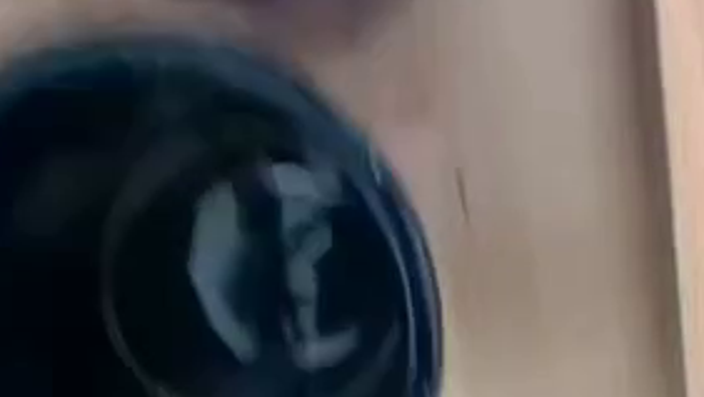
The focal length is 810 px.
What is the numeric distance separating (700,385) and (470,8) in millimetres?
111

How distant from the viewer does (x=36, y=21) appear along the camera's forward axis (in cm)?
21.9

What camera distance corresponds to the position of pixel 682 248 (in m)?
0.200

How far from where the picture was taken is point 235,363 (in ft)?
0.589

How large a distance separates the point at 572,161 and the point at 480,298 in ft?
0.135

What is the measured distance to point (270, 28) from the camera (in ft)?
0.695

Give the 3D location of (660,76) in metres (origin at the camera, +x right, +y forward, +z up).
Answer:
(0.075, 0.201, 0.029)

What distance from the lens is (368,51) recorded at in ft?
0.686

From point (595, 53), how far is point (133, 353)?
0.429 ft

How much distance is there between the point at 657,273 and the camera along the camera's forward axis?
20.1cm

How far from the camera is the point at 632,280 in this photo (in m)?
0.201

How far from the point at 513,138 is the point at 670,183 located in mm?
40

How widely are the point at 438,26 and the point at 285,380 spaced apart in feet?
0.311

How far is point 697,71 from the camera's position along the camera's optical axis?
20.0cm

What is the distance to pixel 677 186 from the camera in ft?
0.657

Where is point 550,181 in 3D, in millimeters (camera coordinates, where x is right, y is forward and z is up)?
(50, 204, 4)

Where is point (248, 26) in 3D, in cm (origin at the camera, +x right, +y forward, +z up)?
(-2.6, 21.2, 4.3)

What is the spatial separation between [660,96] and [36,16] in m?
0.160
